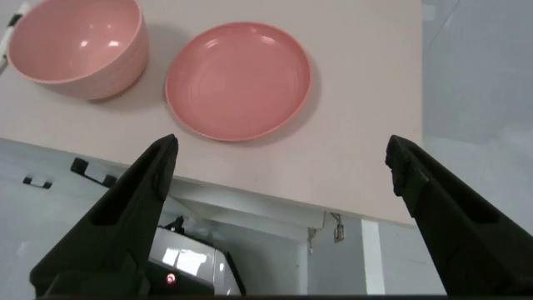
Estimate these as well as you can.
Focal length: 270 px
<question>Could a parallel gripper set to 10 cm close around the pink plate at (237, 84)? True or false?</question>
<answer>false</answer>
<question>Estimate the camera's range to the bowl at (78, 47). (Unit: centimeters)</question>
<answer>34.5 cm</answer>
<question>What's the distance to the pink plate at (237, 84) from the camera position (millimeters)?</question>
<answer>336 mm</answer>
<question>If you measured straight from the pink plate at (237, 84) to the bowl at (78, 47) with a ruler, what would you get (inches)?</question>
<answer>8.3 in</answer>
